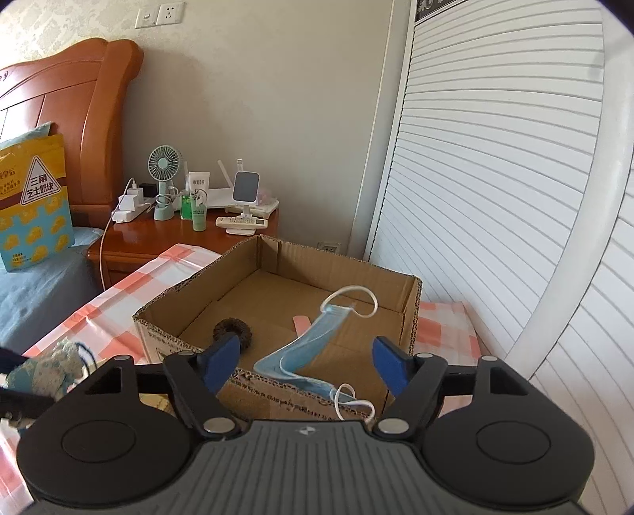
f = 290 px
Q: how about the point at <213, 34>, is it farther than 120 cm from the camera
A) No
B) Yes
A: A
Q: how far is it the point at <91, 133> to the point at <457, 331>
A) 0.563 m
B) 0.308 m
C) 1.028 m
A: C
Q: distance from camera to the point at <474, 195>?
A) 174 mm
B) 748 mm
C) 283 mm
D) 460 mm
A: D
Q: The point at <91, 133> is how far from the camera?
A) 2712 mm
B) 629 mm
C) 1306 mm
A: B
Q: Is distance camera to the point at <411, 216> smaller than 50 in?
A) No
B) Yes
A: B
